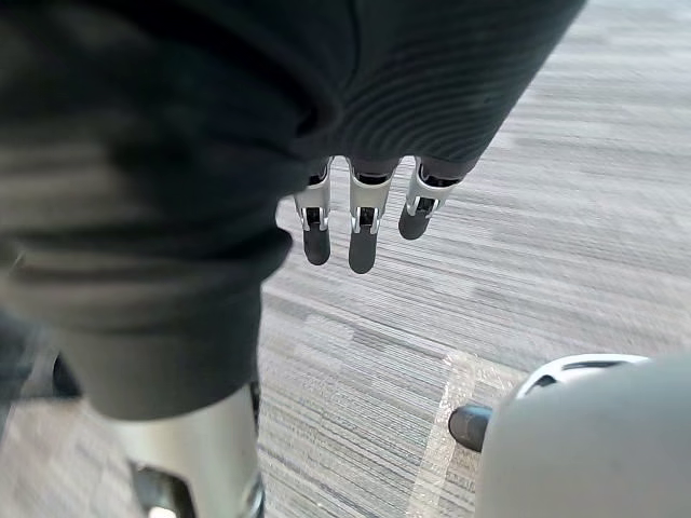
Estimate how far from the lens point <599, 322> is. Reply in plain English. I'd say 45.8 cm.
What's the additional depth of point <326, 328> compared with point <556, 355>? Reply in plain English. Around 15.2 cm deeper.
Report the depth value at point <476, 325>. Reply in plain English. 51.8 cm from the camera.
